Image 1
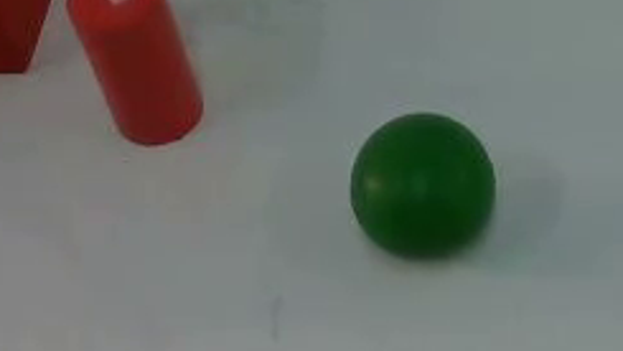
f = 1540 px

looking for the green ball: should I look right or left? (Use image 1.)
Right
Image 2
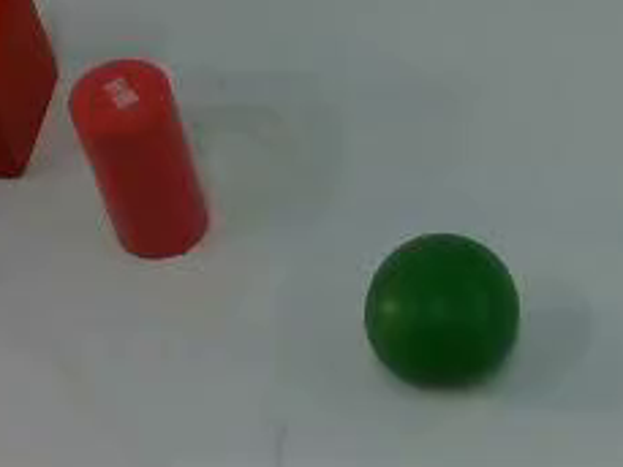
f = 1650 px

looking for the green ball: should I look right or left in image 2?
Right
